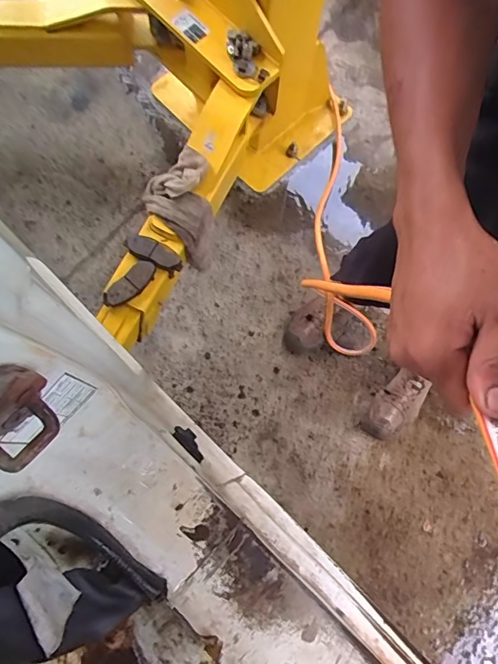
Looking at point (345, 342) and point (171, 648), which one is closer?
point (171, 648)

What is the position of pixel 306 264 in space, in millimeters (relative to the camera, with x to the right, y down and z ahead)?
(159, -185, 1331)

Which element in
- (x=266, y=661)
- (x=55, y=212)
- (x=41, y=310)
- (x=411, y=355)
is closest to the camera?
(x=41, y=310)

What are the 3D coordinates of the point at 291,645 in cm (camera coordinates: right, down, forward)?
(3.3, 23.9, 35.3)

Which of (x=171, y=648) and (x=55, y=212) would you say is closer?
(x=171, y=648)

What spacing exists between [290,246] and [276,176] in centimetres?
21.5

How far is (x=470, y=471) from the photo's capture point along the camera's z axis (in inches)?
47.14

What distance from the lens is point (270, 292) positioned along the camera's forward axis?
1313 mm

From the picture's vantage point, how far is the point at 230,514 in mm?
381

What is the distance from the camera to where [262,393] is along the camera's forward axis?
4.067 ft

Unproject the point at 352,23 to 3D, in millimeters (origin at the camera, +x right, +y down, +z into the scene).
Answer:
(313, -931, 1502)

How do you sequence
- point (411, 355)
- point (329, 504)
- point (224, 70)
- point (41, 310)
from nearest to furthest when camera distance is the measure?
point (41, 310) < point (411, 355) < point (224, 70) < point (329, 504)

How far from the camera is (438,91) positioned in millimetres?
355

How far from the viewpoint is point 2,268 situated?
0.198 meters

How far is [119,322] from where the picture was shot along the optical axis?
98.1 centimetres

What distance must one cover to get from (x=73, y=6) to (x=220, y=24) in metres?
0.335

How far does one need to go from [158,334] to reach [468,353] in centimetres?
103.8

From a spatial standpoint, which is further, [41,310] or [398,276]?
[398,276]

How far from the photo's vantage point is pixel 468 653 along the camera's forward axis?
3.538ft

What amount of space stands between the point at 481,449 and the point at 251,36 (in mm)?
1090

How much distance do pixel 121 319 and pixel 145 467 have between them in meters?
0.646

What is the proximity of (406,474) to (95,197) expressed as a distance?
111.1 centimetres

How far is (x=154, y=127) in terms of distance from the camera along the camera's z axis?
1.423 m
